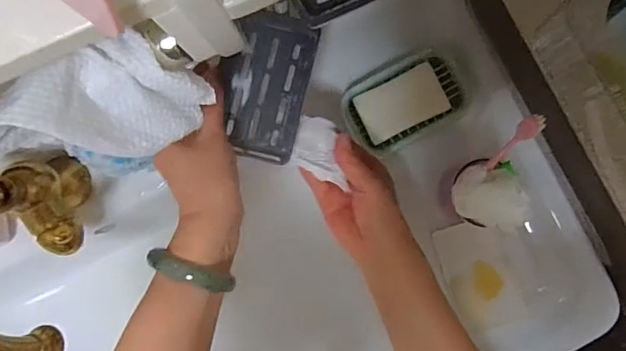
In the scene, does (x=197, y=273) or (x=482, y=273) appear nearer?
(x=197, y=273)

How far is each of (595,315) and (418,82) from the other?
320mm

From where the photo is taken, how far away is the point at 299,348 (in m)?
0.55

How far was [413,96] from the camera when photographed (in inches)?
20.35

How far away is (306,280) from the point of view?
0.57 metres

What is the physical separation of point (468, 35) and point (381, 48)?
100 mm

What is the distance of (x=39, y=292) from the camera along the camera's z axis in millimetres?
634

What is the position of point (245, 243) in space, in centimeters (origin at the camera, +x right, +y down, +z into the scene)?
(-7.7, 7.9, 57.2)

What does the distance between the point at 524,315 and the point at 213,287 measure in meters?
0.35

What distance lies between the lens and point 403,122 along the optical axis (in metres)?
0.52

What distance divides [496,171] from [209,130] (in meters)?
0.27

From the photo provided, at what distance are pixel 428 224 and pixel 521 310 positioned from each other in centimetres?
13.9

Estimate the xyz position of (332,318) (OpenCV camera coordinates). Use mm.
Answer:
(24, 165, 557)

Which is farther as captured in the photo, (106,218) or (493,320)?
(106,218)

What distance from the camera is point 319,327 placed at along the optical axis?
55.7 cm

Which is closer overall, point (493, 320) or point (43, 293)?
point (493, 320)

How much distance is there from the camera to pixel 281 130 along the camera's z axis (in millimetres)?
427

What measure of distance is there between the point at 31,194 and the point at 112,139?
262 mm

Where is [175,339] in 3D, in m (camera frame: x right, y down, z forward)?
(-0.089, 0.108, 0.328)

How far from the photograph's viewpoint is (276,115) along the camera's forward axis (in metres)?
0.43

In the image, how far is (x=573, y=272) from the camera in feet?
1.65

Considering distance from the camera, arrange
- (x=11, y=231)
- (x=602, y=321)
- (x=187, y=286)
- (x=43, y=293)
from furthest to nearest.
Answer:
(x=43, y=293)
(x=11, y=231)
(x=602, y=321)
(x=187, y=286)

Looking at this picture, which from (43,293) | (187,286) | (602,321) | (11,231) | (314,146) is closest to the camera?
(187,286)
